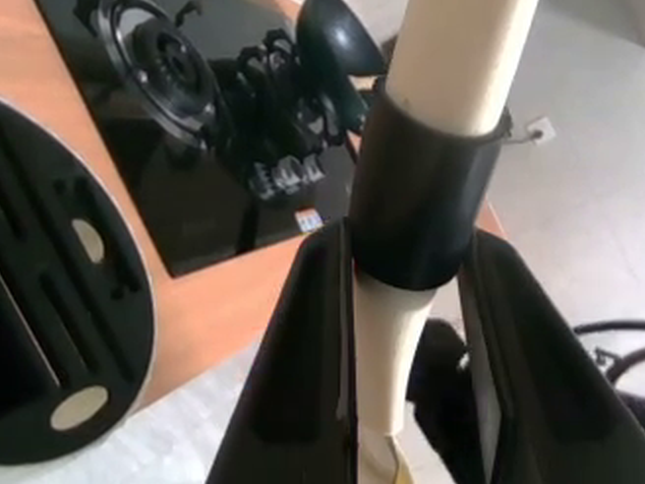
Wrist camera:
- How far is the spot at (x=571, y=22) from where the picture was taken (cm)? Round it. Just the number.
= 193
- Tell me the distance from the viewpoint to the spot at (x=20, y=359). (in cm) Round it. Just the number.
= 23
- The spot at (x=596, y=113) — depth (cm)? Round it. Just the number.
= 193
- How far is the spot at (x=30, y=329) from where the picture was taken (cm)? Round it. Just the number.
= 24
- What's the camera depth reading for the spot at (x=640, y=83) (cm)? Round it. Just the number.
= 188
